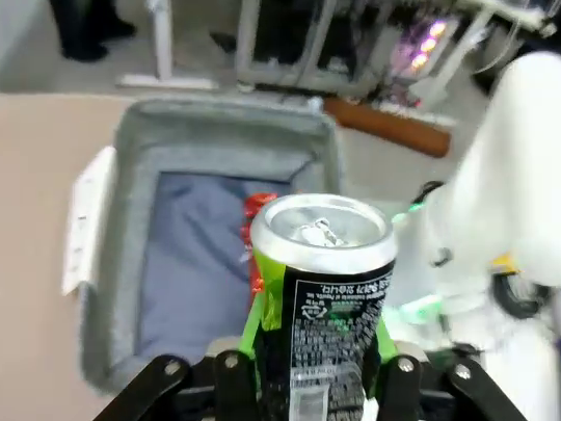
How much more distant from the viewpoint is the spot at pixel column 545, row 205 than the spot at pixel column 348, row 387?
By about 0.095 m.
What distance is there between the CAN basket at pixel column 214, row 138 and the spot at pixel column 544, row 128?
Close to 0.329 m.
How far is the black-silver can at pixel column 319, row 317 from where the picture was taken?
0.109 m or so.
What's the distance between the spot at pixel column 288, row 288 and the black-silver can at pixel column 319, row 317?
About 0.014 m.
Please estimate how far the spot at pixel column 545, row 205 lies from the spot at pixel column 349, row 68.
It comes to 1.263 m.
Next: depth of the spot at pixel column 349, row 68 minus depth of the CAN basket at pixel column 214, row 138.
Just about 0.938 m.
